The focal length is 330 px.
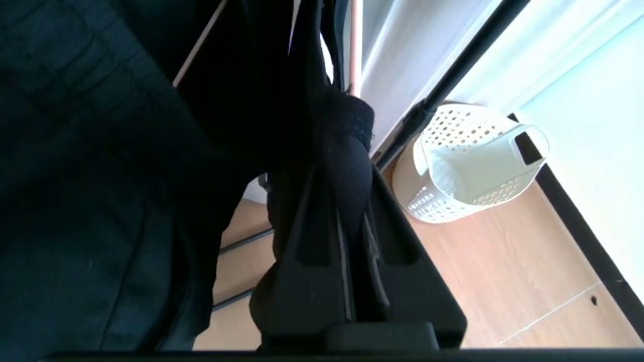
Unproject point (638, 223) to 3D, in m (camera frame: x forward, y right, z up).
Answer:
(1.142, 1.123, -0.149)

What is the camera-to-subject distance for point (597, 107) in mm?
1139

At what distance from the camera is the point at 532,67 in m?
1.01

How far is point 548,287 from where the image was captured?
1.28 metres

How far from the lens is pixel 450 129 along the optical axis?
1216 millimetres

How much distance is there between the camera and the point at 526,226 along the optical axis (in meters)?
1.37

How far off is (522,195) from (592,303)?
48.1 cm

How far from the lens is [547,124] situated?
52.01 inches

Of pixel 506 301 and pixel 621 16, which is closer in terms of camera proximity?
pixel 621 16

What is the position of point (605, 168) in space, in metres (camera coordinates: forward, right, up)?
(1.181, 1.042, 0.048)

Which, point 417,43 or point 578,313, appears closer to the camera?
point 417,43

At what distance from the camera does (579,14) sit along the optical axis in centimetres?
77.5

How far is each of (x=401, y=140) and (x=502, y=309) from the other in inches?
41.44

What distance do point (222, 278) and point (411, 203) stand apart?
2.335 ft

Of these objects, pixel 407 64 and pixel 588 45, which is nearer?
pixel 407 64

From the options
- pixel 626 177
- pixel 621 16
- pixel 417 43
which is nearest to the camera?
pixel 417 43

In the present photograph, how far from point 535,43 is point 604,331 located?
114.3cm

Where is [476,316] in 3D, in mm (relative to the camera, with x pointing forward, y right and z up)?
(1184, 573, -491)

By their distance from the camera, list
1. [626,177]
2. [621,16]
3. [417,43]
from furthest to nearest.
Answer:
[626,177]
[621,16]
[417,43]

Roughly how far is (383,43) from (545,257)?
1222 mm

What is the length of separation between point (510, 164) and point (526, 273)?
0.46m

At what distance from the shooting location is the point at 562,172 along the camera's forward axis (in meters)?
1.33

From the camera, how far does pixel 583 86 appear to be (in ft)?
3.80
